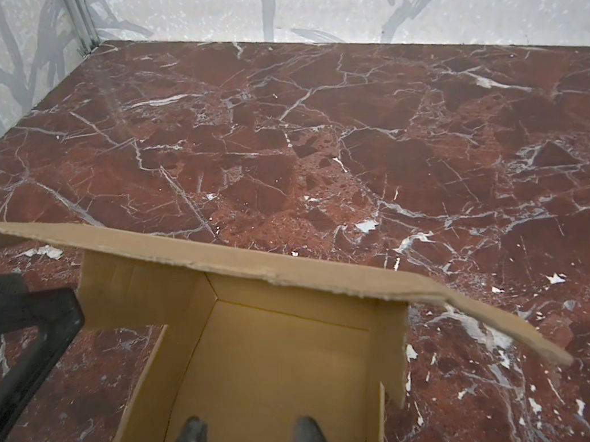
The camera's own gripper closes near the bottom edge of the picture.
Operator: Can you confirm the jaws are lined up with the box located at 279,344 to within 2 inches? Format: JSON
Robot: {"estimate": false}
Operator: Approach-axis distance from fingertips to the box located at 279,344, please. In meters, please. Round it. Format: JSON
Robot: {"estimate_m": 0.18}
